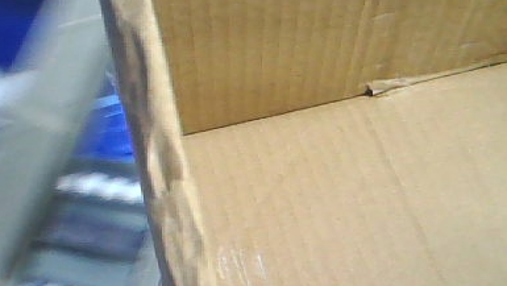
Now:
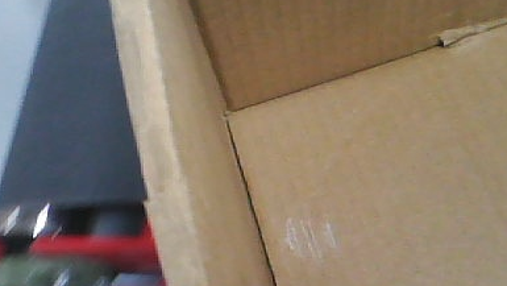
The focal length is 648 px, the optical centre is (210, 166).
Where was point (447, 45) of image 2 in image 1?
[375, 94]
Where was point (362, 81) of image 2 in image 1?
[295, 126]
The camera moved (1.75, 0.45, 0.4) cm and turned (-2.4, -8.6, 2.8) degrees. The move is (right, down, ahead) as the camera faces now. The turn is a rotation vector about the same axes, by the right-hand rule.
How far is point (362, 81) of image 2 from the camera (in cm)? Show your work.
Same point in image 1: (295, 126)
Lens distortion: small
Without the rotation = (295, 126) rotated by (2.4, 8.6, -2.8) degrees = (394, 90)
Shift in x = 394 - 362 = 32 px
Pixels from centre = 394 - 210 = 184 px
Depth = (focal length * move right - pixels from centre * move ahead) / shift = (648 * 1.75 - 184 * 0.4) / 32 = (1134 - 73.6) / 32 = 1060.4 / 32 = 33.1 cm
